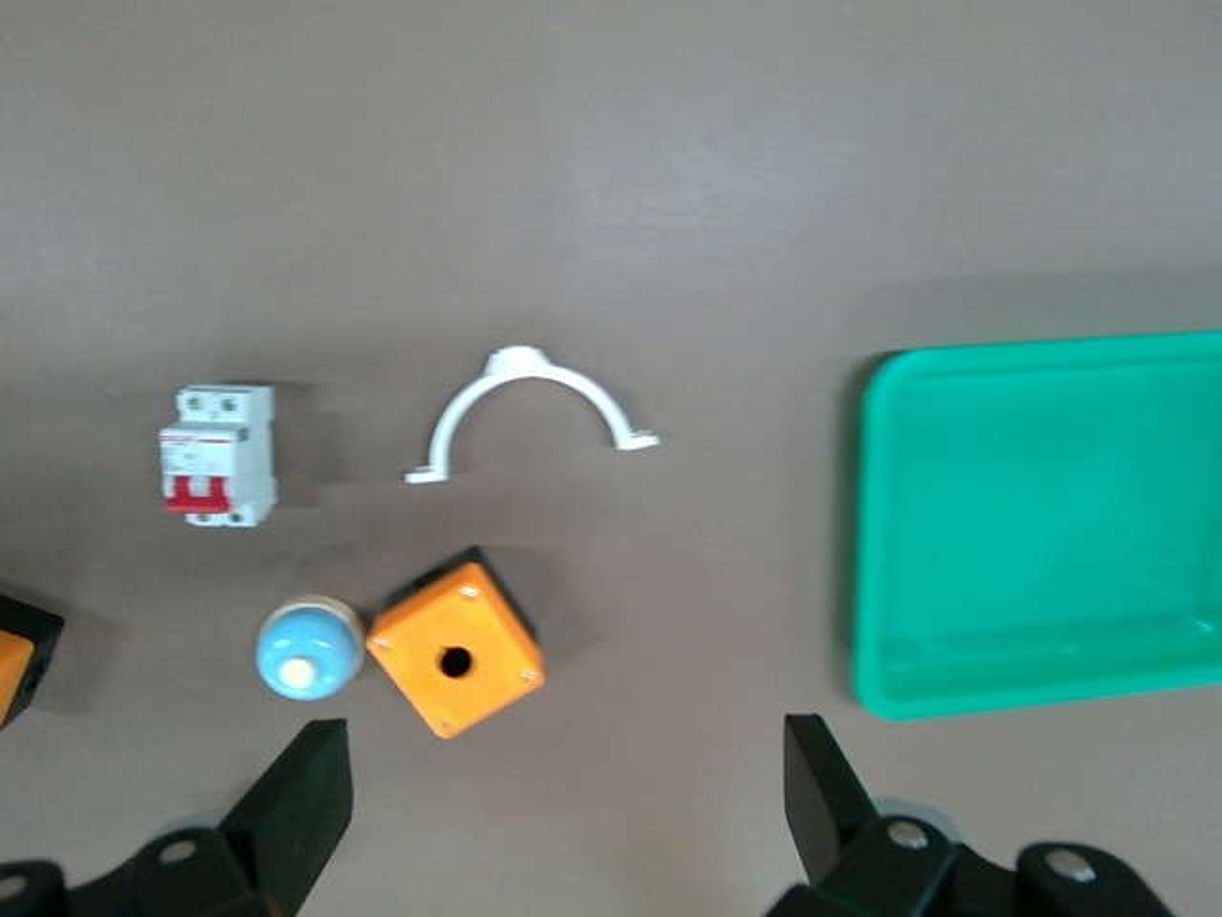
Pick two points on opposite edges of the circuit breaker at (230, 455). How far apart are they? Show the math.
Actual size ≈ 6.0 cm
Opposite edges: (161, 455), (272, 455)
Size in the image = 272 - 161 = 111 px
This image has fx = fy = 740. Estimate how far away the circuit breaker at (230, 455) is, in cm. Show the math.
Distance = focal length · actual size / size in the image = 740 · 6.0 / 111 = 40.0 cm
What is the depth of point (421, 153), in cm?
41.8
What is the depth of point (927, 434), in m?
0.50
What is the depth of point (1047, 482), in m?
0.52
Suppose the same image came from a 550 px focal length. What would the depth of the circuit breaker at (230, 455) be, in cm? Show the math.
Distance = focal length · actual size / size in the image = 550 · 6.0 / 111 = 29.7 cm
